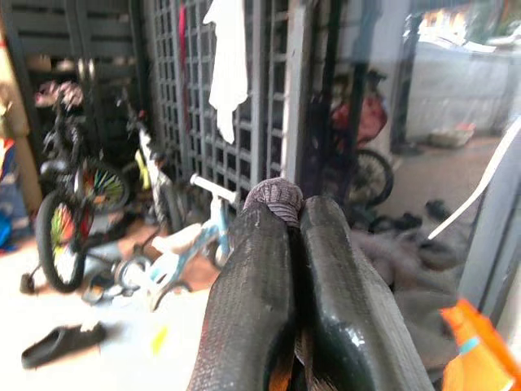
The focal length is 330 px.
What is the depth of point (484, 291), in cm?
71.8
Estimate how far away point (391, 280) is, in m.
0.246
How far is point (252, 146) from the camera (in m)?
1.364
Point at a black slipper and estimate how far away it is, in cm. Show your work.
Position in the image: (62, 341)
Endpoints: (56, 327), (66, 353)
Apparent size = sqrt((66 - 56)^2 + (353 - 327)^2) = 28 px
Real size ≈ 9.3 cm
Depth = focal length * real size / apparent size = 330 * 9.3 / 28 = 109.6 cm
